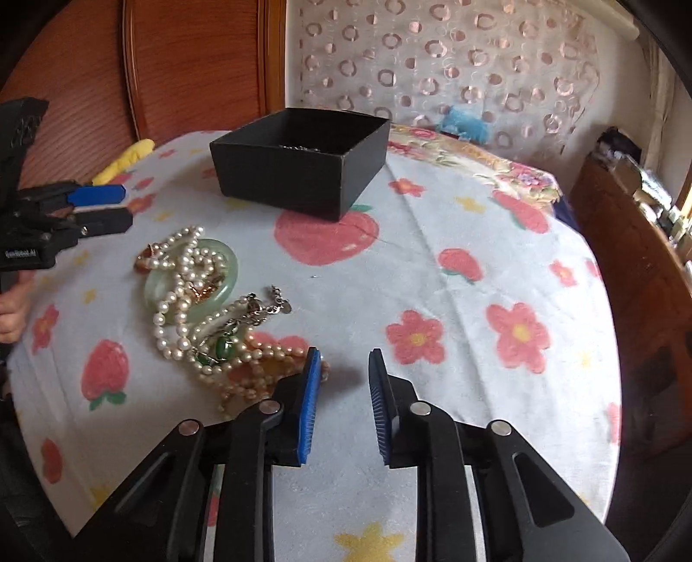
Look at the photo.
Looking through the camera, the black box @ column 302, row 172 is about 6.9 in away.
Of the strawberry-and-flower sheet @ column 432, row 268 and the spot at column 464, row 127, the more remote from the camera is the spot at column 464, row 127.
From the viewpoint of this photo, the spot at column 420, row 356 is 5.3 in away.
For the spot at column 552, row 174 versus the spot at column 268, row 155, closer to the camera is the spot at column 268, row 155.
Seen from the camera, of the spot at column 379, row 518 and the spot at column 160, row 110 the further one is the spot at column 160, row 110.
